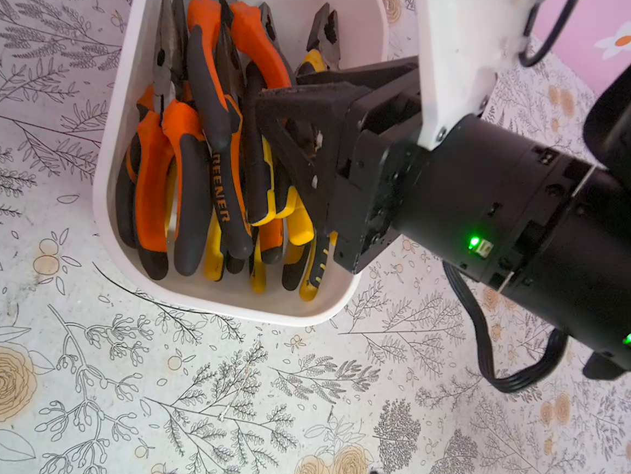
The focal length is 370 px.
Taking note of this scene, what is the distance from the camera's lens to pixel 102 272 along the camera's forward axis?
0.22m

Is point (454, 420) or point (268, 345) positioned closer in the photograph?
point (268, 345)

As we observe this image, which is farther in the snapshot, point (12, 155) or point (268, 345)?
point (268, 345)

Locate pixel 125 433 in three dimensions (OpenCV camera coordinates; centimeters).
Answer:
(-11.8, 11.4, 20.8)

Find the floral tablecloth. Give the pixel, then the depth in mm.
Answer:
(3, 394), 180 mm

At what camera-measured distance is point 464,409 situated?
37.4 centimetres

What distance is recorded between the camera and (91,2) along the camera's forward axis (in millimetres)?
239

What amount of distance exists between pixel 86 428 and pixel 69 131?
6.62 inches

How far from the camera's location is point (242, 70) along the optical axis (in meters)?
0.24

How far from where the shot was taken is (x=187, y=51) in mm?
210

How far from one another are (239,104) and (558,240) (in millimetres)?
173

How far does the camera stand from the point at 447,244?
6.03 inches

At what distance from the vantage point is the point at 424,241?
0.526 ft

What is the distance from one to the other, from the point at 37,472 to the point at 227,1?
0.29m

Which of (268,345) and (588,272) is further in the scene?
(268,345)

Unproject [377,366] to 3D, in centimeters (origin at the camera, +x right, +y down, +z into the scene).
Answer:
(5.4, 10.9, 32.1)

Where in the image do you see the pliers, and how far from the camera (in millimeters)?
(200, 157), 195 millimeters

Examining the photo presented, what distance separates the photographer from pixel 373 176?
0.14 meters

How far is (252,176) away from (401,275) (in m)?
0.20
